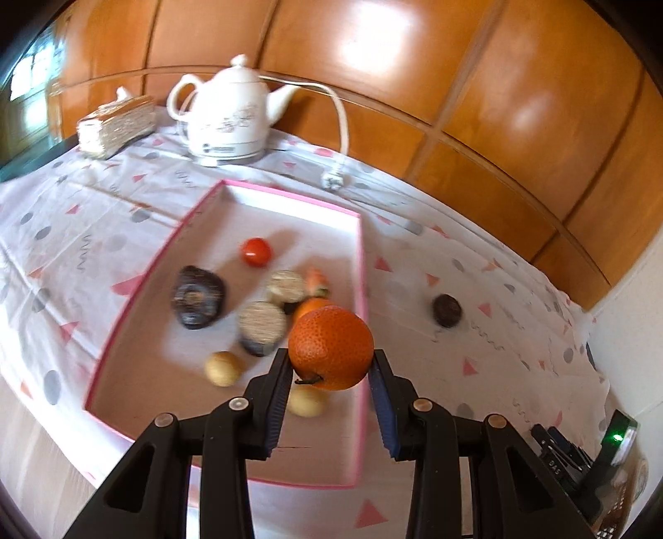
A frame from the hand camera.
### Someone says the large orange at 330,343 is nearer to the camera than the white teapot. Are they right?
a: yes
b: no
a: yes

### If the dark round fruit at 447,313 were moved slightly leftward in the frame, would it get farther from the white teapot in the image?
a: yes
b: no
b: no

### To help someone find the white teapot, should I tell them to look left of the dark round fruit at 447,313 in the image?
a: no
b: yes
b: yes

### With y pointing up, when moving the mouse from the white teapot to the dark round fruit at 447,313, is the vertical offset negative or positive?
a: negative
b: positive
a: negative

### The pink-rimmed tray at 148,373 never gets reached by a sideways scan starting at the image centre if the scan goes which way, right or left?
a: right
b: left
a: right

